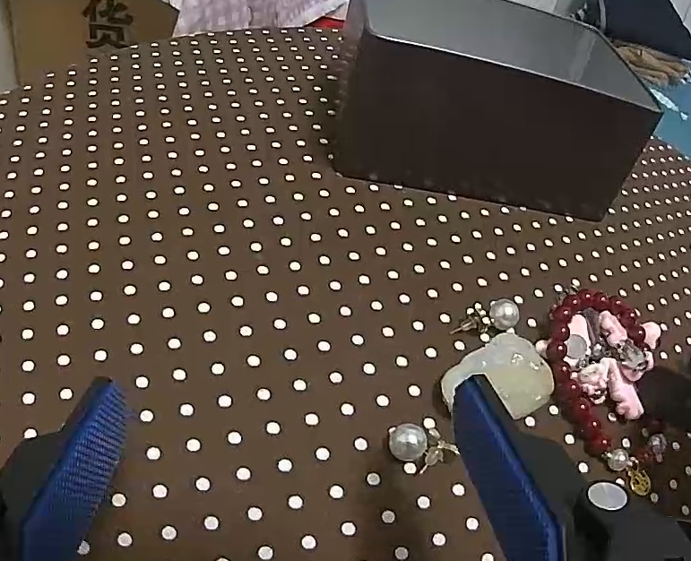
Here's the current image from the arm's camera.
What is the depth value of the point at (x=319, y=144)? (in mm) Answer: 256 millimeters
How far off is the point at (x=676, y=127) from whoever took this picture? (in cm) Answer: 109.3 centimeters
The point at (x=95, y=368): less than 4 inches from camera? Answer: no
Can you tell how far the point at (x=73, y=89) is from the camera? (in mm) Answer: 249 millimeters
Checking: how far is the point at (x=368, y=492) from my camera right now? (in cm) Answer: 15.3 centimeters
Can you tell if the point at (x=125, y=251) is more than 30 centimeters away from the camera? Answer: no
